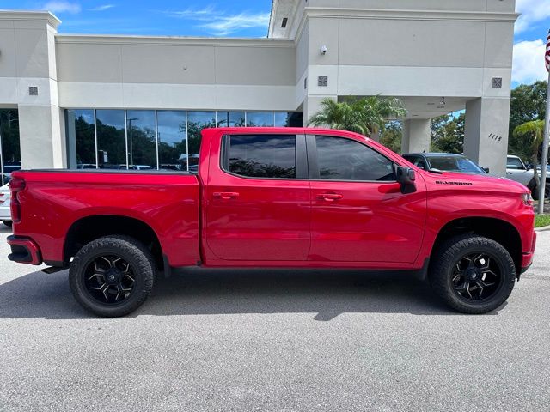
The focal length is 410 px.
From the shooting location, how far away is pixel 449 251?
4402 millimetres

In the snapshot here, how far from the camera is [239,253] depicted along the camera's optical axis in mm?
4410

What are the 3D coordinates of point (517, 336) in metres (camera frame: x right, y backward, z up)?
(2.30, -3.91, -1.24)

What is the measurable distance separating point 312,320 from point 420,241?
142 cm

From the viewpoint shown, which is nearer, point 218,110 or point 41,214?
point 41,214

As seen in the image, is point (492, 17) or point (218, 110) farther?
point (218, 110)

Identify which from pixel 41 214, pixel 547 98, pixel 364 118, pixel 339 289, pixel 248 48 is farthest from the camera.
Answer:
pixel 248 48

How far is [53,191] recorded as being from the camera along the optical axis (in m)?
4.23

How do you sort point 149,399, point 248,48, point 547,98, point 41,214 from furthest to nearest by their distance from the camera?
point 248,48
point 547,98
point 41,214
point 149,399

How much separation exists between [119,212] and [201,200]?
33.4 inches

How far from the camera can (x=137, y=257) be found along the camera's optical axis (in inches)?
169

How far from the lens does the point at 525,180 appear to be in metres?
16.9

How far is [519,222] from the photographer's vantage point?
14.4 feet

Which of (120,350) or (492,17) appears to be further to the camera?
(492,17)

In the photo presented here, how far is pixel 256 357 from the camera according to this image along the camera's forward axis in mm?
3482

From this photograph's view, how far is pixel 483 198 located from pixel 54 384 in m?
4.26

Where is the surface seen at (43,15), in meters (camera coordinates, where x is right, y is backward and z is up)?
(-9.44, -16.81, 7.76)

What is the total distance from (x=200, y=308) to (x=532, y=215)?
3770 millimetres

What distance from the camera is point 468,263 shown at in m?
4.52

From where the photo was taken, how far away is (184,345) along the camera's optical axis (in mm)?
3707

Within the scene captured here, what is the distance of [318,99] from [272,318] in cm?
1241

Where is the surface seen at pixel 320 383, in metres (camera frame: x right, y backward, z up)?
(0.34, -3.08, -1.33)

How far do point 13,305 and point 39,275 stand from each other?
1.29 metres
